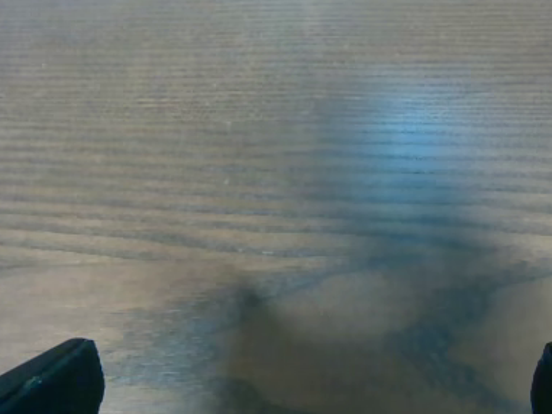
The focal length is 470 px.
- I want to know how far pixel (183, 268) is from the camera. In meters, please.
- Around 0.191m.
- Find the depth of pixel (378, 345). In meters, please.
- The depth is 0.170m.
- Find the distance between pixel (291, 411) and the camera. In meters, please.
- Close to 0.164m.
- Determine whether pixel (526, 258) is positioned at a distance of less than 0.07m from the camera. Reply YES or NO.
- NO
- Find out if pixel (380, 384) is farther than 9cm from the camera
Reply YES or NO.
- YES
